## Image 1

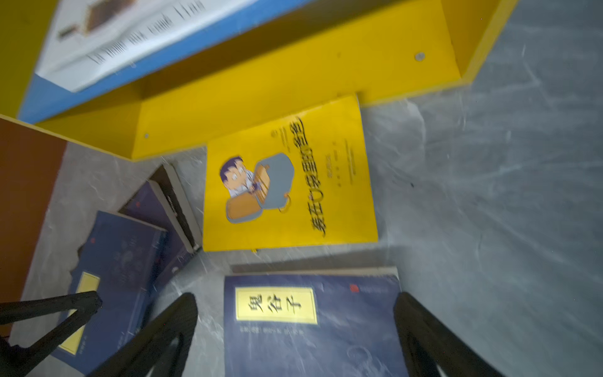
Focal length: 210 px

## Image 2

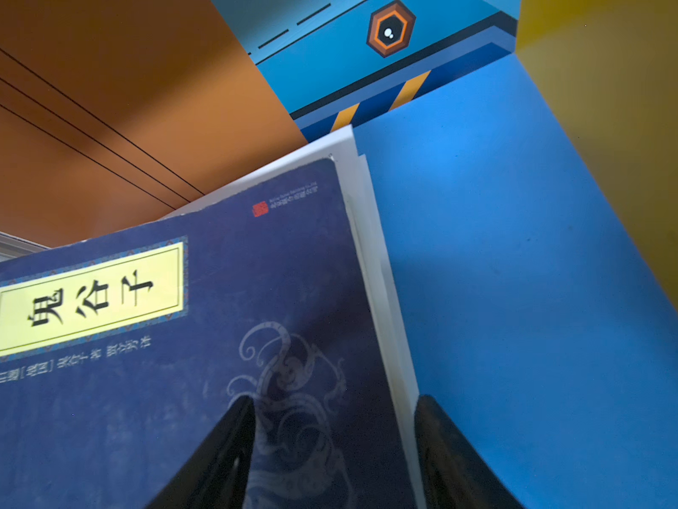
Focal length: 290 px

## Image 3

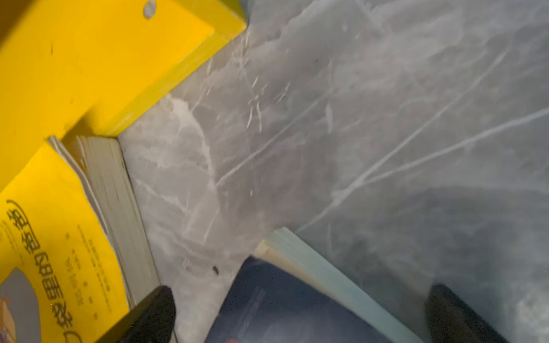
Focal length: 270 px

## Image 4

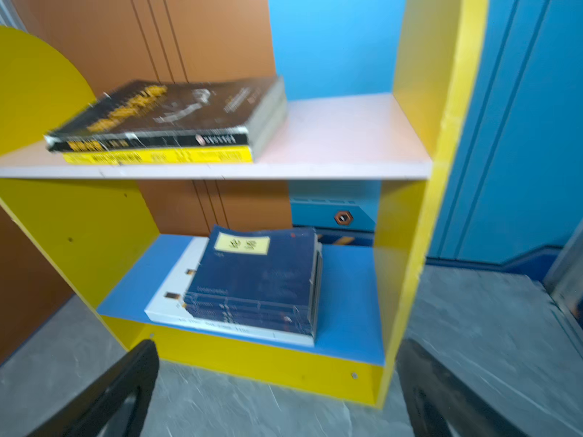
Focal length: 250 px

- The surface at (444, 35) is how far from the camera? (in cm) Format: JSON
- {"answer_cm": 15.6}
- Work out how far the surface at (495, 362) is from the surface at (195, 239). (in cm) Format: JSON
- {"answer_cm": 59.0}
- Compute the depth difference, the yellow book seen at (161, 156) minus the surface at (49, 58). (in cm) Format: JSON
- {"answer_cm": -12.5}
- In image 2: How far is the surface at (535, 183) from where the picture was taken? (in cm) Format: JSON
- {"answer_cm": 13.5}
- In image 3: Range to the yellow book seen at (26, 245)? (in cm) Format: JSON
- {"answer_cm": 17.9}
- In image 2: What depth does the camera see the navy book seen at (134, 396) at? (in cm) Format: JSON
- {"answer_cm": 10.7}
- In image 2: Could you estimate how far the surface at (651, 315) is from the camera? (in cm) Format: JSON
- {"answer_cm": 10.4}
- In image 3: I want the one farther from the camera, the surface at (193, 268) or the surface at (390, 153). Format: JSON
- {"answer": "surface at (193, 268)"}
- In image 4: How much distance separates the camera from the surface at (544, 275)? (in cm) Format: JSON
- {"answer_cm": 58.0}
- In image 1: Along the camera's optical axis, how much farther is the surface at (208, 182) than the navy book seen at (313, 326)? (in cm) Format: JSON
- {"answer_cm": 8.6}
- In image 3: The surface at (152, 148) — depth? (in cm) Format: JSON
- {"answer_cm": 16.1}
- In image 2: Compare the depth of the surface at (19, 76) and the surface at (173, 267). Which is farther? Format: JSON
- {"answer": "surface at (19, 76)"}
